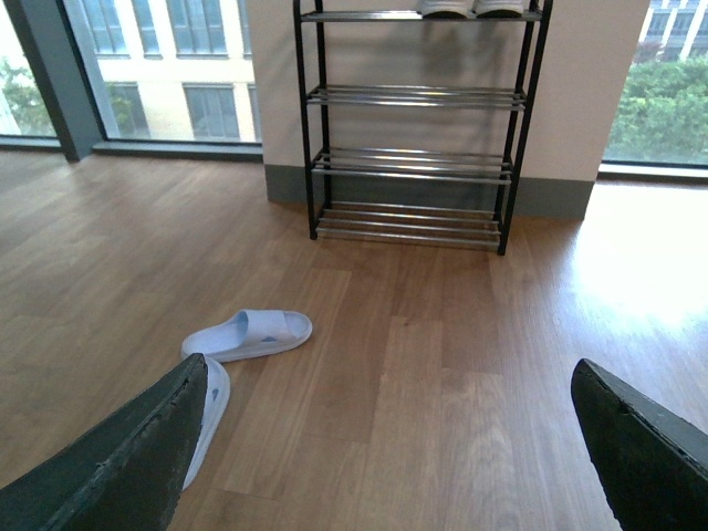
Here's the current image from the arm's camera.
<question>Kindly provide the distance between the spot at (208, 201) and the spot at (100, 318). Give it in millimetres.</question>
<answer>Estimated: 578 millimetres.</answer>
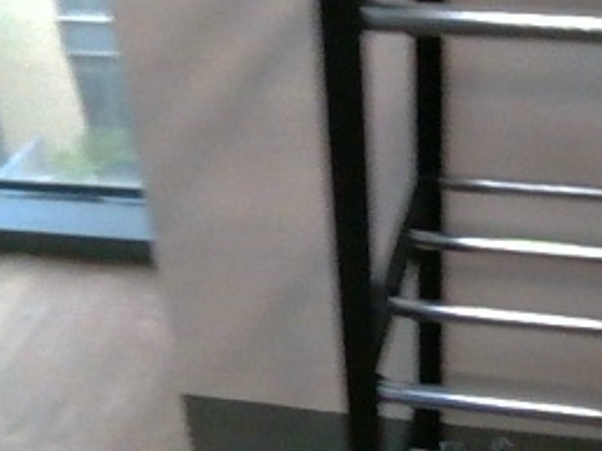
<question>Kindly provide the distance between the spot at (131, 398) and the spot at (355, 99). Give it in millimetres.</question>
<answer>Estimated: 708 millimetres.</answer>
